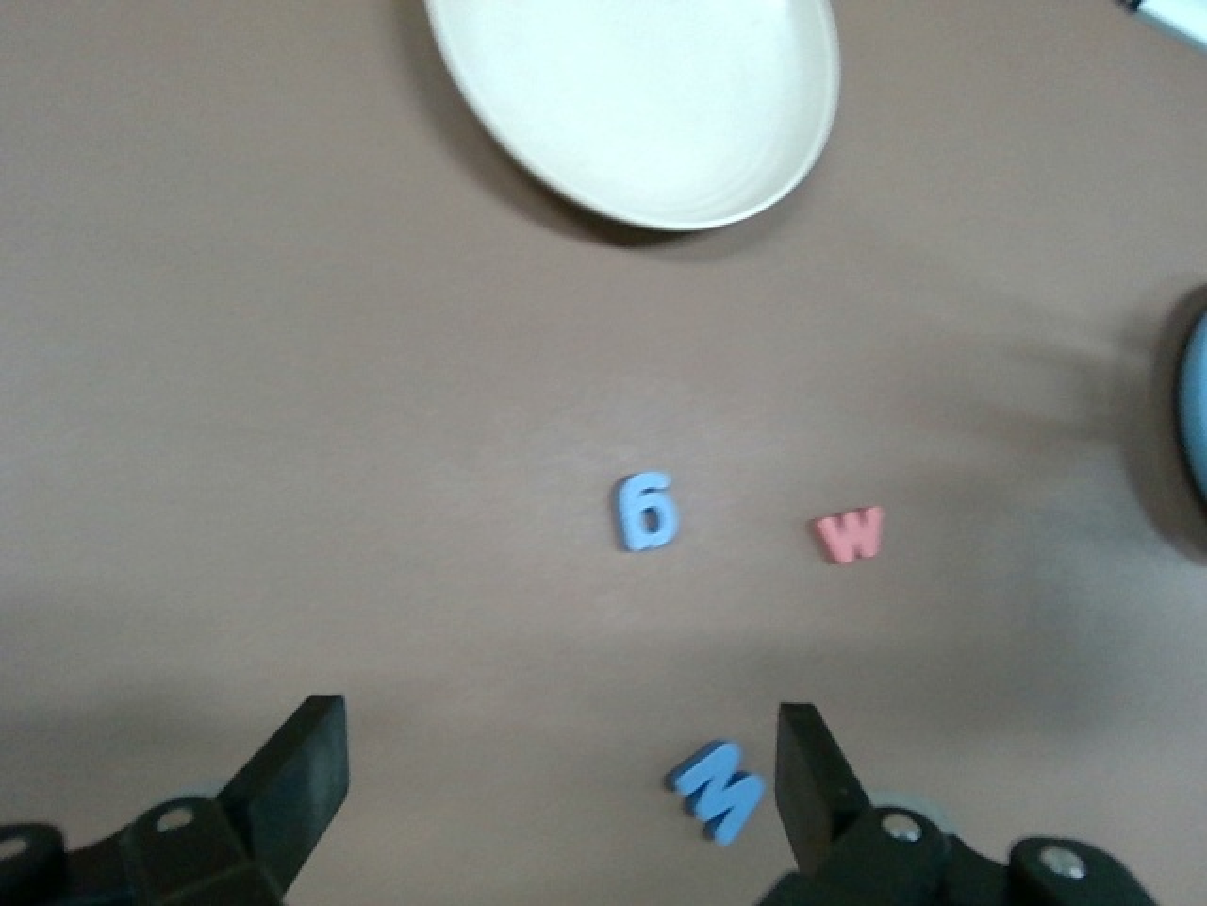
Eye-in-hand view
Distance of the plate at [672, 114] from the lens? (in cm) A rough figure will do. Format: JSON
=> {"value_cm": 35}
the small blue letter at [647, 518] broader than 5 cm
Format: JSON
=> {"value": false}
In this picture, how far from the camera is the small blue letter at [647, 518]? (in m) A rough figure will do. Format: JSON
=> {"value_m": 0.32}
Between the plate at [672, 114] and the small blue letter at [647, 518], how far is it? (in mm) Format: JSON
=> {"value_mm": 192}
